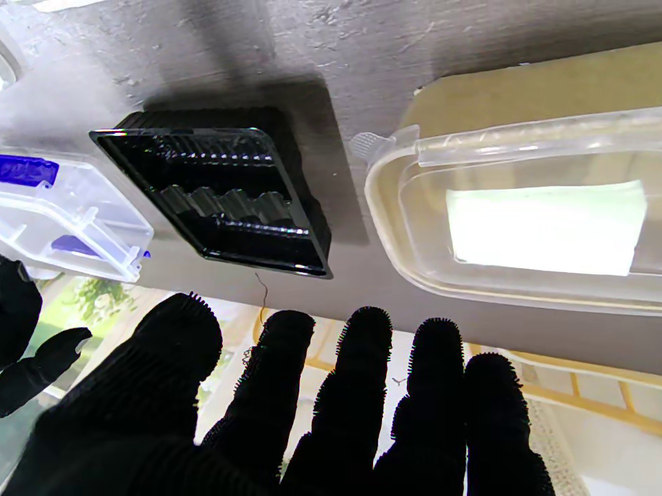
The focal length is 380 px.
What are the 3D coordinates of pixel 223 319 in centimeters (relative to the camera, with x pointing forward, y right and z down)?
(54.0, -15.7, 10.4)

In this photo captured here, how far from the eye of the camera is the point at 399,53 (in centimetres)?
18.3

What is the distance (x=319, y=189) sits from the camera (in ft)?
0.944

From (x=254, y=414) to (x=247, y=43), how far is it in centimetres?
18.7

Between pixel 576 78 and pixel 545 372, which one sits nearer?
pixel 576 78

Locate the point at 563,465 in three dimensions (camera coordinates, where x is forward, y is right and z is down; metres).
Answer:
(0.291, 0.179, 0.168)

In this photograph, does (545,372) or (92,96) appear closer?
(92,96)

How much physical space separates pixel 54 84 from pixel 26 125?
0.332 feet

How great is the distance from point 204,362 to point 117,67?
25.1 centimetres

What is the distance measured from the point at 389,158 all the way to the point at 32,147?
403 millimetres

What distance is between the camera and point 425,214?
177 millimetres

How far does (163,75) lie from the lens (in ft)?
0.793

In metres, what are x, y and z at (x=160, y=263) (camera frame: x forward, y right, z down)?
(0.542, -0.251, 0.023)

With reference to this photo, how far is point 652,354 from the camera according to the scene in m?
0.306

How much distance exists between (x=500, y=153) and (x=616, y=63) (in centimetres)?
6.0

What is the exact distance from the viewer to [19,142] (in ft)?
1.241

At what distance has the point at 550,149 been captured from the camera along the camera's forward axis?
0.423ft

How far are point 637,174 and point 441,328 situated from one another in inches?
3.18

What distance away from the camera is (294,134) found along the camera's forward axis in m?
0.248

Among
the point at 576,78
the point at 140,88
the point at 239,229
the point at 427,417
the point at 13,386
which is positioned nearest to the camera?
the point at 427,417

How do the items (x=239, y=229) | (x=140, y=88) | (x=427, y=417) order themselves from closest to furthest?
1. (x=427, y=417)
2. (x=140, y=88)
3. (x=239, y=229)

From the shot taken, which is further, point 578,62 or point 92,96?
point 92,96

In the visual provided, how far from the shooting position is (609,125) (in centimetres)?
11.8
